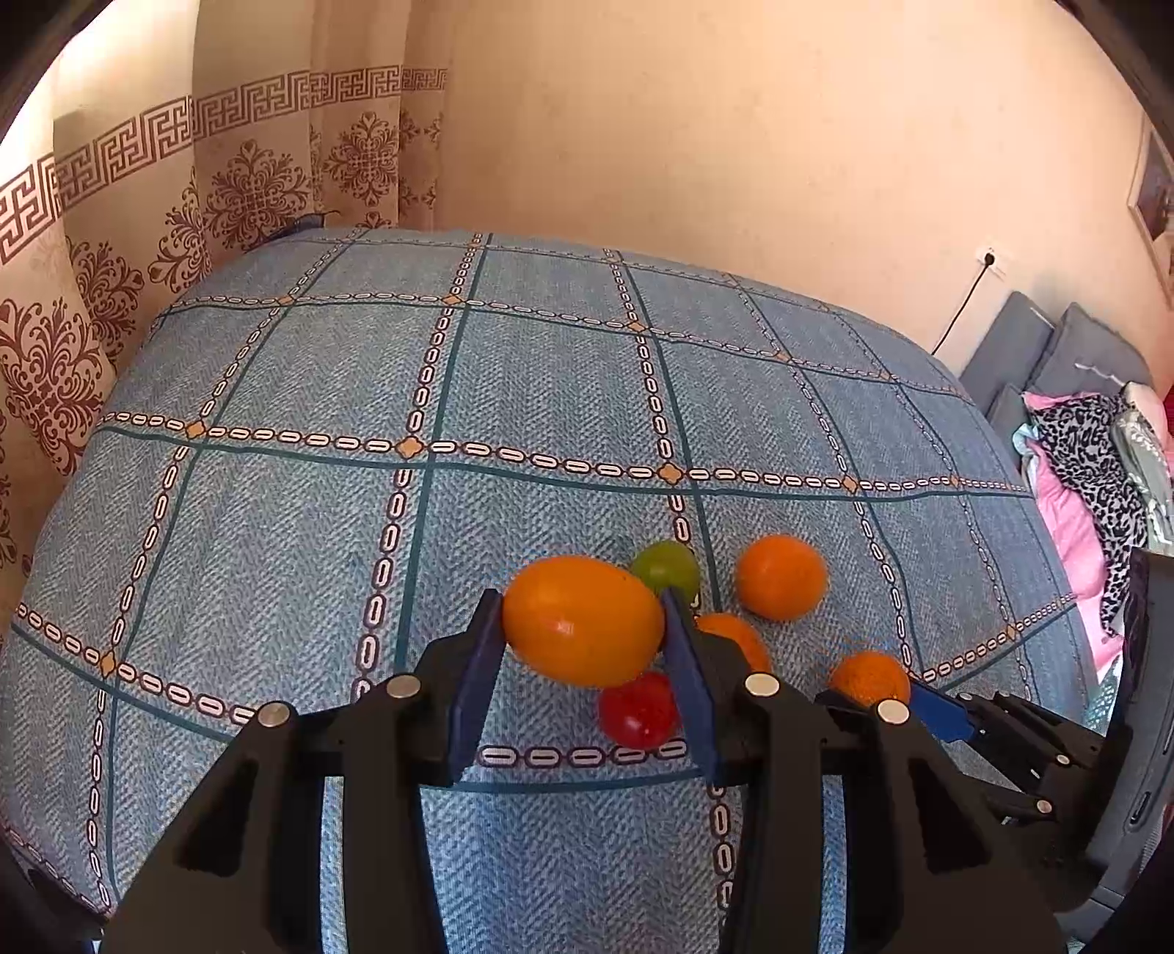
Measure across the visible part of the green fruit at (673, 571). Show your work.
True size ≈ 2.7 cm
Edge pixels: (645, 548), (698, 592)
Size in the image = √((698 - 645)² + (592 - 548)²) = 69 px
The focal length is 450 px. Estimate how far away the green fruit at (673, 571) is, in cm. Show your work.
Distance = focal length × true size / size in the image = 450 × 2.7 / 69 = 17.6 cm
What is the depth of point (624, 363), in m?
0.270
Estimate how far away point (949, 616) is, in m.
0.198
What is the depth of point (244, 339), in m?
0.219
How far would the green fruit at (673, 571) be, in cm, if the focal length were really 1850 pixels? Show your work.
Distance = focal length × true size / size in the image = 1850 × 2.7 / 69 = 72.4 cm
